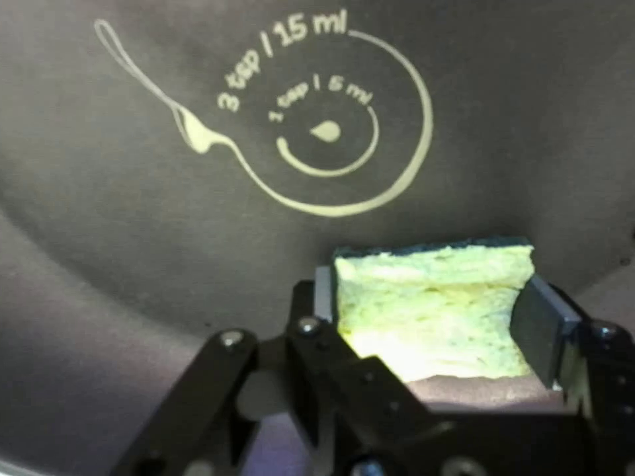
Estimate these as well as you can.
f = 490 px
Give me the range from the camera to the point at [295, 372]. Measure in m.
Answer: ~0.116 m
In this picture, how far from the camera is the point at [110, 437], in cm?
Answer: ~18.5 cm
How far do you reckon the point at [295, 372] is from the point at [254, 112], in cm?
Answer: ~7.1 cm
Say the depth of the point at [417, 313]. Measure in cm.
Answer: ~15.8 cm
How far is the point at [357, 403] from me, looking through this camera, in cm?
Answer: ~8.9 cm
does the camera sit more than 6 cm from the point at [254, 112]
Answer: Yes
